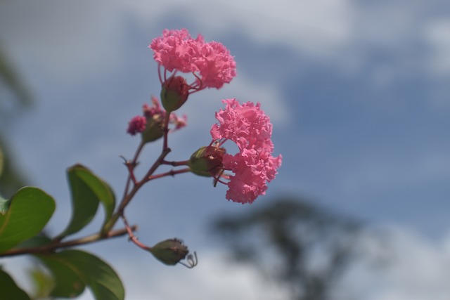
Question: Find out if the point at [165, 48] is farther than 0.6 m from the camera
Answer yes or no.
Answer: no

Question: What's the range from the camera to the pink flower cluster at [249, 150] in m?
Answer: 0.297 m

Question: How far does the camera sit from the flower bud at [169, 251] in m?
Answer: 0.320 m

